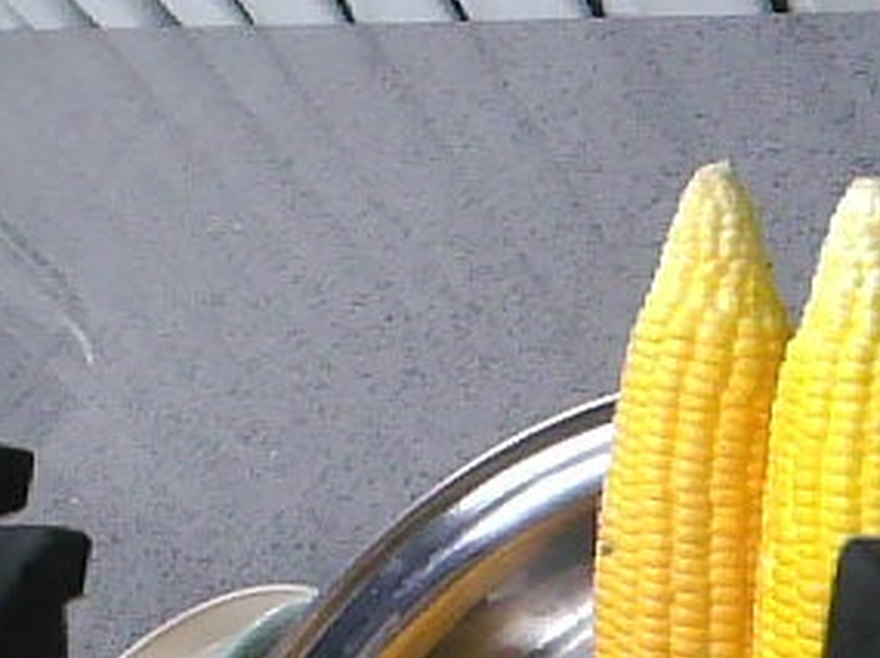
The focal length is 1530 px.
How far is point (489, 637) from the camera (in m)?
0.413
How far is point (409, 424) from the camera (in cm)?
68.7
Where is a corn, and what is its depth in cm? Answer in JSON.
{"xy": [690, 427], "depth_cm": 34.3}
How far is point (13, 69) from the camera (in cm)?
139.7
